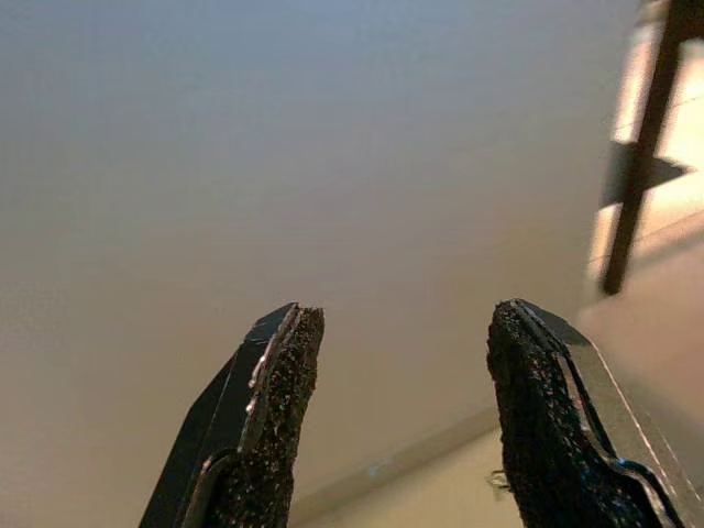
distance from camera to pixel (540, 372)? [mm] 80
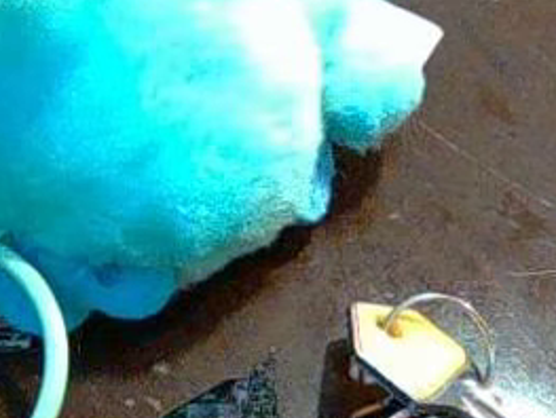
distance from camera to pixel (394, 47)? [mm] 147
